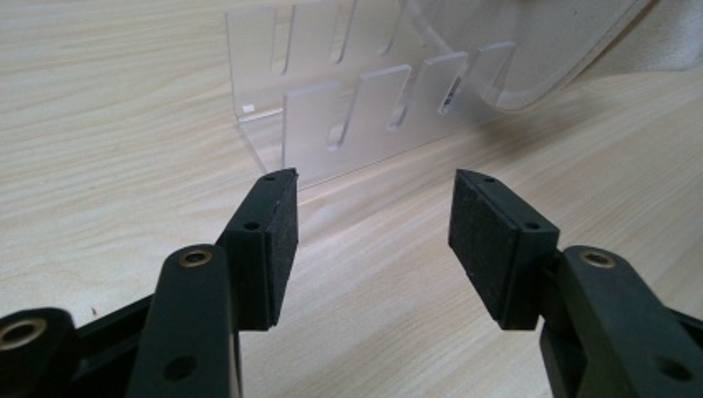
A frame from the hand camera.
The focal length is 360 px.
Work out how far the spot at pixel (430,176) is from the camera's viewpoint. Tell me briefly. Approximately 22.5 cm.
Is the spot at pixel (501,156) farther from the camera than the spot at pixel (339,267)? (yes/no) Yes
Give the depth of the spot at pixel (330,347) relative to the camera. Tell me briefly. Somewhere near 15.5 cm.
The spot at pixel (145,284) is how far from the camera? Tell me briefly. Close to 15.7 cm.
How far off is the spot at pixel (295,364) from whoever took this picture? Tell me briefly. Close to 14.8 cm.
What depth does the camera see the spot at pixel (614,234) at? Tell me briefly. The depth is 22.2 cm.
